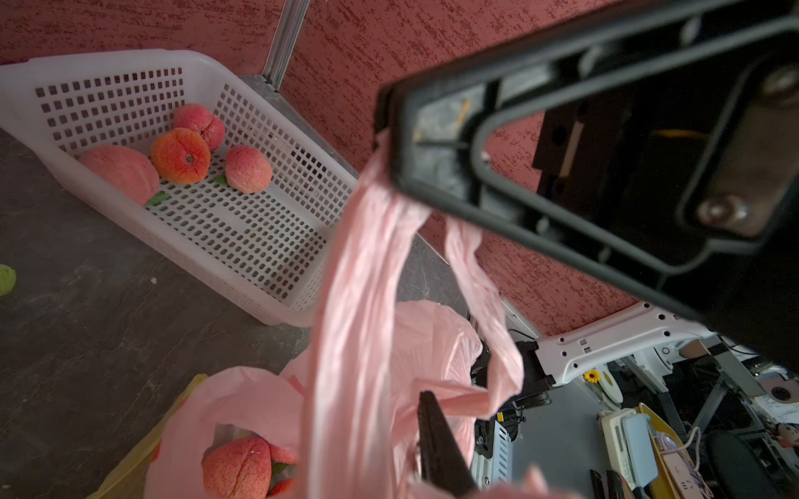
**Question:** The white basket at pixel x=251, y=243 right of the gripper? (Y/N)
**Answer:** N.

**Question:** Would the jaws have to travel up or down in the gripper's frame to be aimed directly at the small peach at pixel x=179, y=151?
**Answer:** up

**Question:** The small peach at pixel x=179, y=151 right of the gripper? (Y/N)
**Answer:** N.

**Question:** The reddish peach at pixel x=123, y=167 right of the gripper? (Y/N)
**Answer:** N.

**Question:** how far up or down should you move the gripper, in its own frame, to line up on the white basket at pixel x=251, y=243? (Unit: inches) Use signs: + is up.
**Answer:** -3.6

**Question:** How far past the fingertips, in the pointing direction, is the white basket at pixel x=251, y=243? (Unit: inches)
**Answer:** 11.9

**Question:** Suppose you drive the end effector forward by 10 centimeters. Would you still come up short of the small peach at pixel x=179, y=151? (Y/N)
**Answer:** Y.

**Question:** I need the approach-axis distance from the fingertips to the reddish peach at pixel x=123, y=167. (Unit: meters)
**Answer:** 0.234

